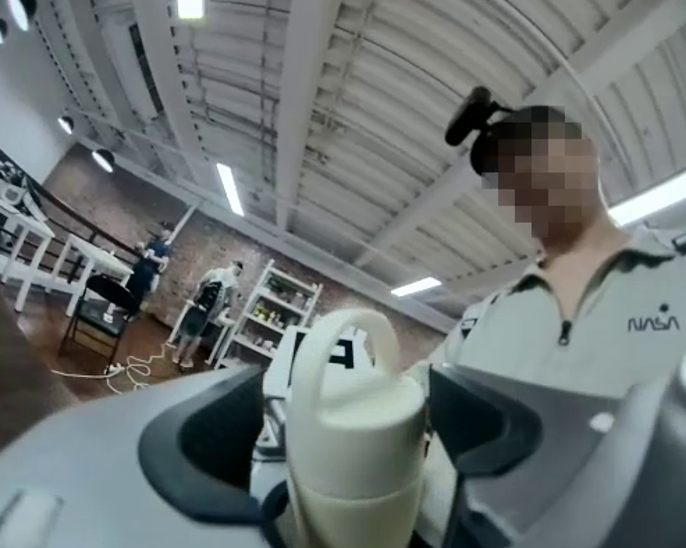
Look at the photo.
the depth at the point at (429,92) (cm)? Looks like 120.4 cm.
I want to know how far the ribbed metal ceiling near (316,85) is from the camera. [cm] It's 141.7 cm away.
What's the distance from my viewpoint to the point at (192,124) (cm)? 230.4 cm or so.
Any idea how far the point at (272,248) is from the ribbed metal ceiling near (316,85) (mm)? The distance is about 3160 mm.
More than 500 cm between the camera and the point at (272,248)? No
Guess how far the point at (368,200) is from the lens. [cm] About 268.3 cm.
